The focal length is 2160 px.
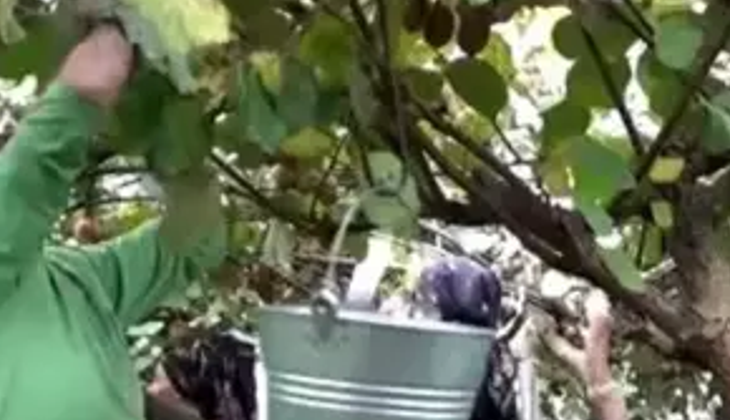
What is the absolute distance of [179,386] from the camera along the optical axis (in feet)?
11.9

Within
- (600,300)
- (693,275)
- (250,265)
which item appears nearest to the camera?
(693,275)

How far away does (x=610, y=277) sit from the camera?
79.4 inches

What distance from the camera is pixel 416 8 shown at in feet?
6.09

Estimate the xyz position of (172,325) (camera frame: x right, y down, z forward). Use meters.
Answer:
(-0.31, 0.19, 3.51)

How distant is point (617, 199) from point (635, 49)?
0.14 meters

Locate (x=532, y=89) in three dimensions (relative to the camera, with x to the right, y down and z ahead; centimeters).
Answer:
(22, -16, 289)

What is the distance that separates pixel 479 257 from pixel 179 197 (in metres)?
0.85

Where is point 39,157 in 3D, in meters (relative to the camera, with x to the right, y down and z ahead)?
(-0.28, -0.05, 1.88)

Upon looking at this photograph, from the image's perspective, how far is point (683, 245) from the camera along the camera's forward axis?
2.11 meters

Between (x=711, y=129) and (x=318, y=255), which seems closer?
(x=711, y=129)

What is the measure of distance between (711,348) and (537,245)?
212mm

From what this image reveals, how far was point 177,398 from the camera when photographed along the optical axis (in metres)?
3.61

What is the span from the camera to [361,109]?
1796 mm

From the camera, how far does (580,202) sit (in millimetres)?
1786

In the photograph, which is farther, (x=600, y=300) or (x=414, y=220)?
(x=600, y=300)

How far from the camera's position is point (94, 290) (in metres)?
2.32

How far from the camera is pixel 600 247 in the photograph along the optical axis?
200 centimetres

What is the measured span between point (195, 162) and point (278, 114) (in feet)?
0.26

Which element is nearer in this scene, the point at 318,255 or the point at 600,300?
the point at 318,255

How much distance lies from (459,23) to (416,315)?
302mm

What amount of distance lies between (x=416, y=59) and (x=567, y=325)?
2057 mm

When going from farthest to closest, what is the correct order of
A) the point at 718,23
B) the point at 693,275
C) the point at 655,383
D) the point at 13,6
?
the point at 655,383 > the point at 693,275 > the point at 718,23 > the point at 13,6
